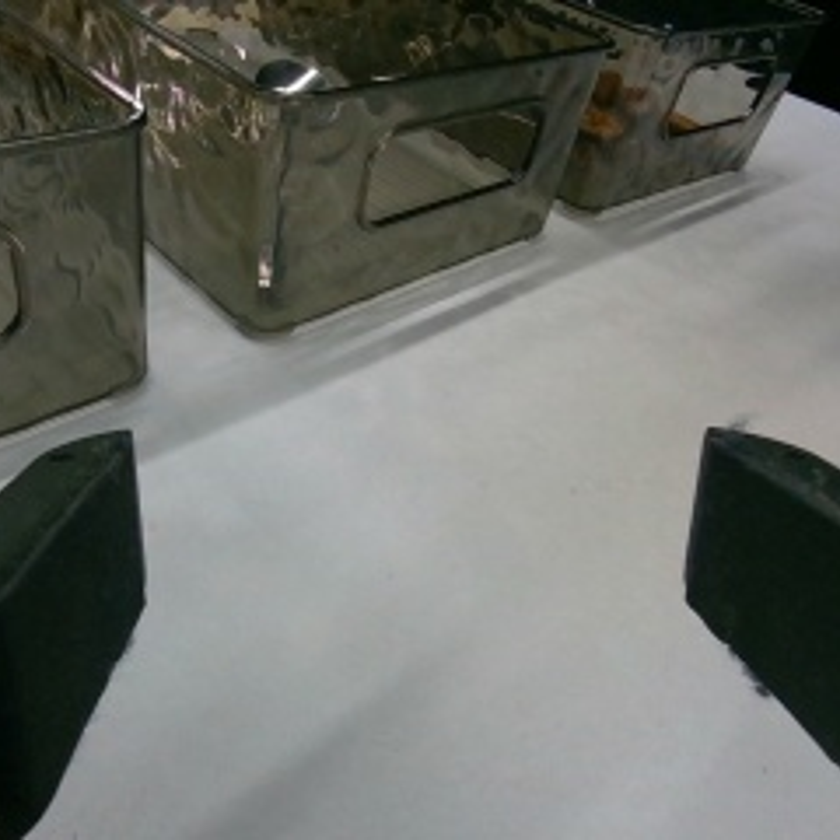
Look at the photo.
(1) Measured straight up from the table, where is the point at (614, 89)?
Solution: 2.2 inches
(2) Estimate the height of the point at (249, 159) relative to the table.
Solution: 2.3 inches
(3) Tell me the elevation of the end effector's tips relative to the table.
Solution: 2.6 inches
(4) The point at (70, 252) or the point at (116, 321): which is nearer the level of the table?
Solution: the point at (116, 321)
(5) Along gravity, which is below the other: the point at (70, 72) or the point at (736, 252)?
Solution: the point at (736, 252)
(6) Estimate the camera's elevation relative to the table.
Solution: 5.8 inches
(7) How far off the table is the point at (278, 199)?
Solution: 1.9 inches
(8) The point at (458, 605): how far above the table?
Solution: 0.0 inches
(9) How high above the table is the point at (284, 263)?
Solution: 1.1 inches
